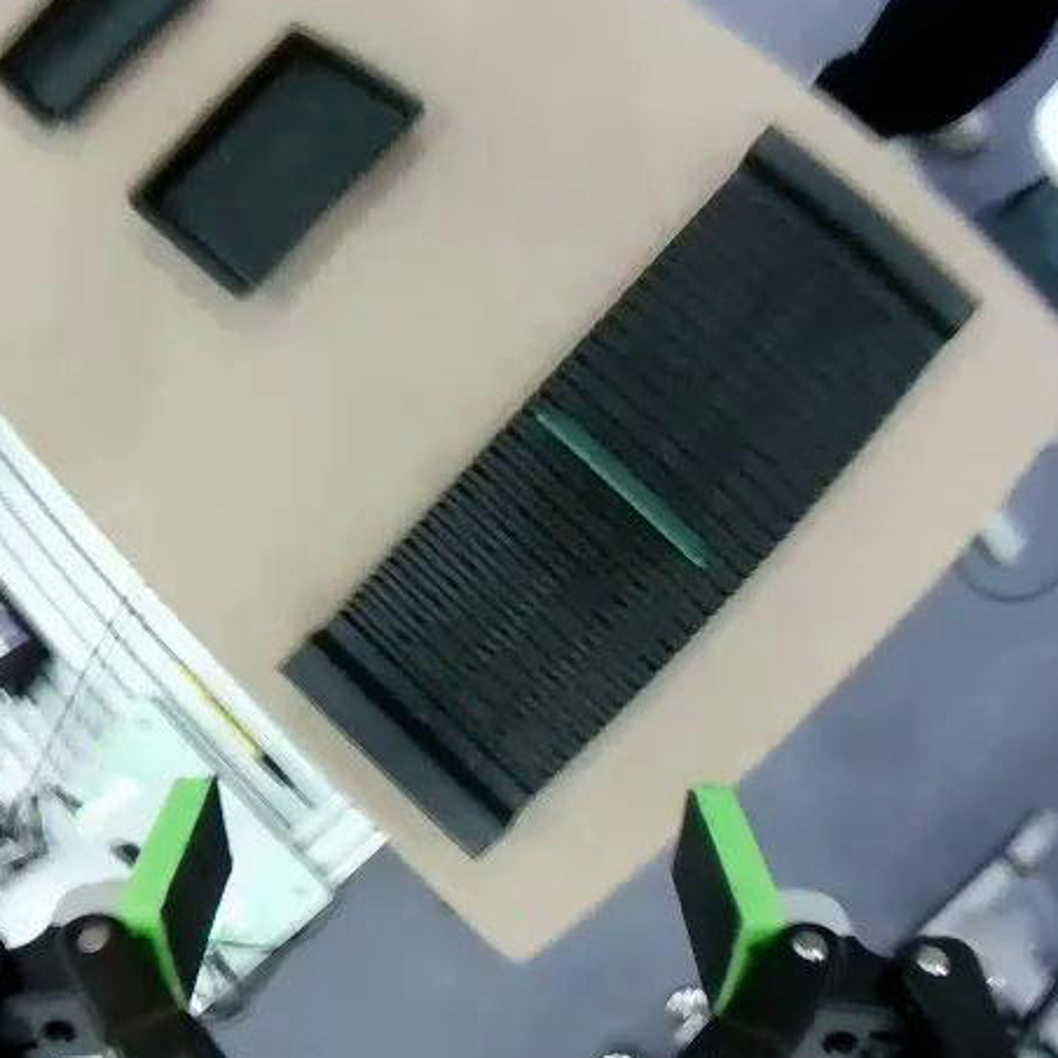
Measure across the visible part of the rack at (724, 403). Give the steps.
Real size ≈ 17.5 cm
Opposite edges: (529, 401), (735, 588)
Apparent size = √((735 − 529)² + (588 − 401)²) = 278 px
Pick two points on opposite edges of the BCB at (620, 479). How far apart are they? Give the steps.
Real size ≈ 14.3 cm
Opposite edges: (542, 407), (711, 562)
Apparent size = √((711 − 542)² + (562 − 407)²) = 229 px
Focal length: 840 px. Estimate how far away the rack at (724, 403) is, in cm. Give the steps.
Depth = focal length × real size / apparent size = 840 × 17.5 / 278 = 52.9 cm
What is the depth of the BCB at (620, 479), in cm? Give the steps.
Depth = focal length × real size / apparent size = 840 × 14.3 / 229 = 52.5 cm
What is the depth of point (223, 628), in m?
0.579
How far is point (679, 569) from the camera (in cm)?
50.6
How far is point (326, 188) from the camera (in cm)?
55.7
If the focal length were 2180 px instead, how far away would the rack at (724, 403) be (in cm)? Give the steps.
Depth = focal length × real size / apparent size = 2180 × 17.5 / 278 = 137.2 cm
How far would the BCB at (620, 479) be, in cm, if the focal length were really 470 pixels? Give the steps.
Depth = focal length × real size / apparent size = 470 × 14.3 / 229 = 29.3 cm
